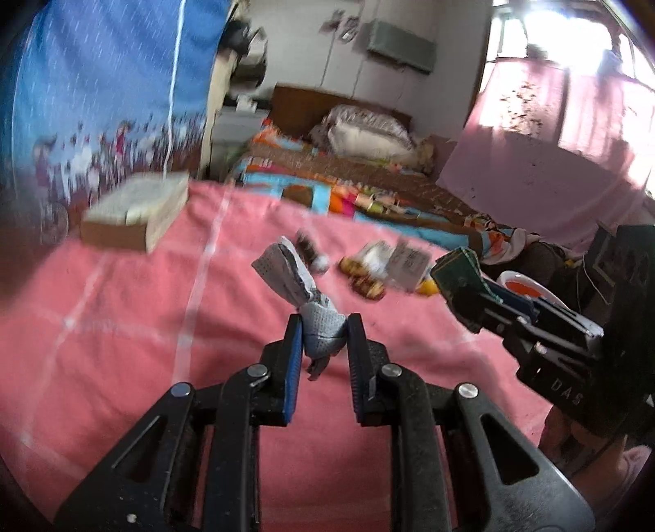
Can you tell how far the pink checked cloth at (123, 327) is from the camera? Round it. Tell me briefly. About 0.12 m from the camera.
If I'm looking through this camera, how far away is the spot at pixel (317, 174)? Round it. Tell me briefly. Depth: 1.08 m.
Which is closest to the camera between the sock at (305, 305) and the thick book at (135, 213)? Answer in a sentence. The sock is nearer the lens.
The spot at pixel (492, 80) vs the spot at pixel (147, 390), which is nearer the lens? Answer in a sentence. The spot at pixel (147, 390) is the nearer one.
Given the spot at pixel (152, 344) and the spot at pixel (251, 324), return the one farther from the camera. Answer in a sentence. The more distant is the spot at pixel (251, 324).
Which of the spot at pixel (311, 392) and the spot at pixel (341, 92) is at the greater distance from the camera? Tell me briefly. Probably the spot at pixel (341, 92).
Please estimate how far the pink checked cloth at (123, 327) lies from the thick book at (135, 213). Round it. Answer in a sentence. That's roughly 0.11 m.
